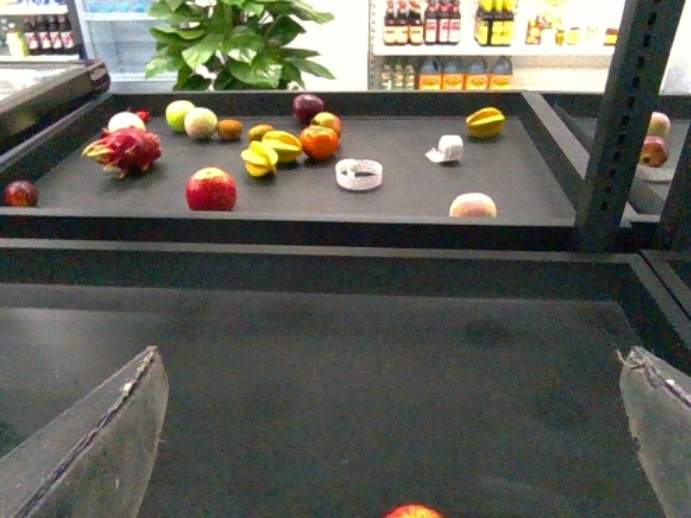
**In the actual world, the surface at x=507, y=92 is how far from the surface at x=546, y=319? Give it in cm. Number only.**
85.1

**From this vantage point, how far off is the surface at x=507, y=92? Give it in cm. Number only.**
143.4

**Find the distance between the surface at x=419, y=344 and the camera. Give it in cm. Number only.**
73.6

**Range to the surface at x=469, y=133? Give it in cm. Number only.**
134.1

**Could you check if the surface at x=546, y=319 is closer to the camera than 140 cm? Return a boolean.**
True

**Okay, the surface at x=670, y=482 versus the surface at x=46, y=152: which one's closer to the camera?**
surface at x=670, y=482

